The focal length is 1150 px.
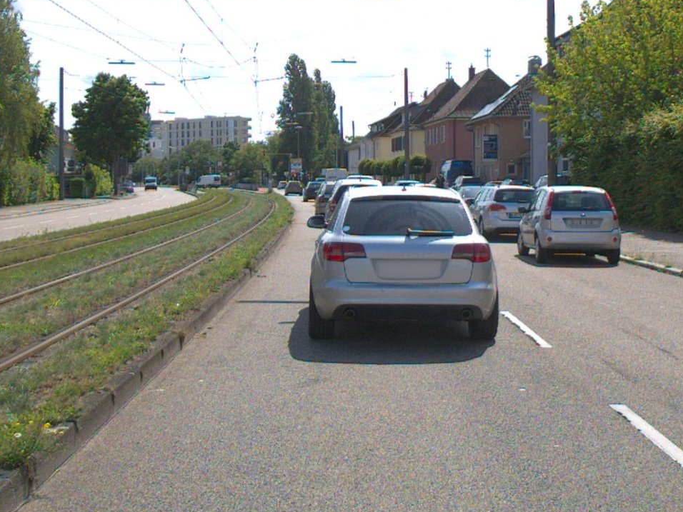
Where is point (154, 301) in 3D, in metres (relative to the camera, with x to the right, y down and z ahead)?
(-2.13, 0.49, 13.30)

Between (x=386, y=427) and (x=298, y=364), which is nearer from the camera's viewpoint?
(x=386, y=427)

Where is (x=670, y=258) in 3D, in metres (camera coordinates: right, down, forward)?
(6.54, 0.05, 22.75)

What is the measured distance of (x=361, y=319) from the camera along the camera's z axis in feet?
35.4

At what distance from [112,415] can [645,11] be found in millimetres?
34045

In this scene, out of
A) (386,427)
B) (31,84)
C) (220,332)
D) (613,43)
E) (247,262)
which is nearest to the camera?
(386,427)

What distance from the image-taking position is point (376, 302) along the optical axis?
10115 millimetres

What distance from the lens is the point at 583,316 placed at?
44.1 ft

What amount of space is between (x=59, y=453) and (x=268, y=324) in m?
6.61

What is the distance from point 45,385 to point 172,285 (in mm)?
7730

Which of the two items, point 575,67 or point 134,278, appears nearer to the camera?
point 134,278

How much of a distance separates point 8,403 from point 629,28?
40.3 m

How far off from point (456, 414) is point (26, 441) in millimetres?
3026

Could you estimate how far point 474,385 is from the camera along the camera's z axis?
8.95 metres

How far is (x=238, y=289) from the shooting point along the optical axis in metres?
16.1

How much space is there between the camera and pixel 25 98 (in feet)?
248

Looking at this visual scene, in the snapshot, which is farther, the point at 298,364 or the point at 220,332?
the point at 220,332

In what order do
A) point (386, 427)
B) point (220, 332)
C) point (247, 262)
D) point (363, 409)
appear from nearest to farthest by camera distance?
point (386, 427)
point (363, 409)
point (220, 332)
point (247, 262)

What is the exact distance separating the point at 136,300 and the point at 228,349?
338cm

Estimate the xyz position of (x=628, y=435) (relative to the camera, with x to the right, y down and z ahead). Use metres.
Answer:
(1.79, 1.07, 7.24)

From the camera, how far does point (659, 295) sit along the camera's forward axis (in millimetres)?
16005

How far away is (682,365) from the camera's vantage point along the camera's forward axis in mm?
9824

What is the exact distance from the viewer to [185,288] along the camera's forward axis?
1498cm
